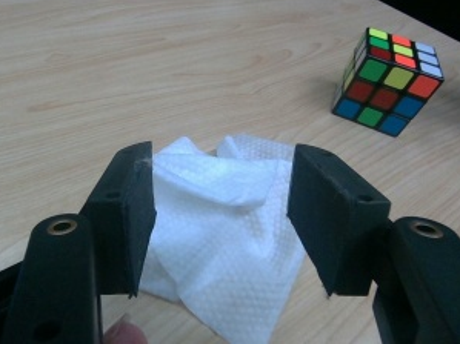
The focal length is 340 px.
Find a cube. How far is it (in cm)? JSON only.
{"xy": [393, 79], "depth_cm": 24.4}
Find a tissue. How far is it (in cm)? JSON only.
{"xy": [225, 252], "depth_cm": 17.3}
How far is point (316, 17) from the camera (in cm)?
42.1
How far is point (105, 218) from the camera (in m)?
0.072
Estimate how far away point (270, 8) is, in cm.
41.8
